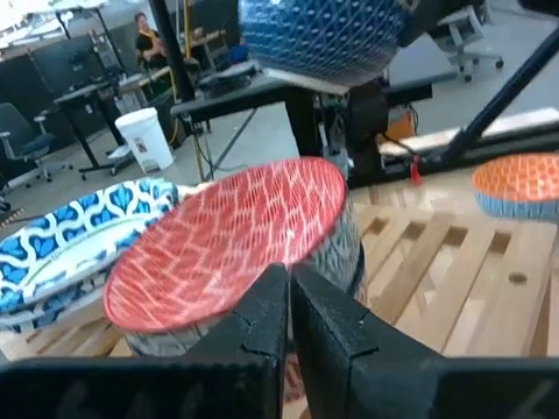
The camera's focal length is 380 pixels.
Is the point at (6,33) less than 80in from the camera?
no
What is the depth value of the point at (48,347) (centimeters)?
27.7cm.
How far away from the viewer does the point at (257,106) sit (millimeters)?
1092mm or so.
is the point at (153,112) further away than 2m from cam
yes
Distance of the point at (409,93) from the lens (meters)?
1.006m.
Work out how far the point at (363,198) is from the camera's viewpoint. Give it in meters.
Close to 0.661m.
